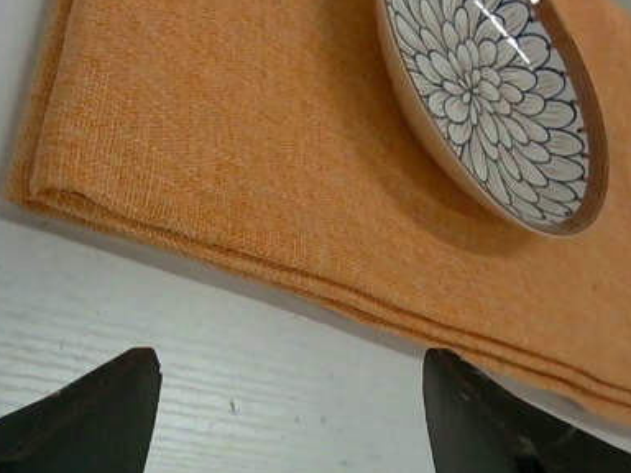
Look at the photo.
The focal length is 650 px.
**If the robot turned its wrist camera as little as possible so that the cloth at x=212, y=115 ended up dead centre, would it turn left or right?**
left

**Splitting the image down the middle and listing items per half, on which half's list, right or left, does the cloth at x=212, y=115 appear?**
left

